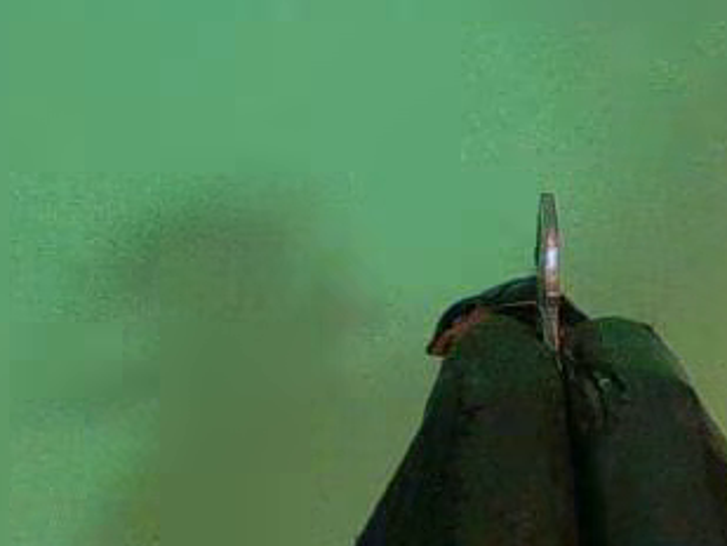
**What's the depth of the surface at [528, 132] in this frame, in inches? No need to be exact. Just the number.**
12

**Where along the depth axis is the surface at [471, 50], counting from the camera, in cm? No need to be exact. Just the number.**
29

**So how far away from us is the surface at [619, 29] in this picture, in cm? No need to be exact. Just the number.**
30

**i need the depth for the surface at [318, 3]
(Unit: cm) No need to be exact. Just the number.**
27

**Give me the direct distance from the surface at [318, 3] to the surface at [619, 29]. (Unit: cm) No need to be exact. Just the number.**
10

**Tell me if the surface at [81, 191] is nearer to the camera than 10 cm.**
No

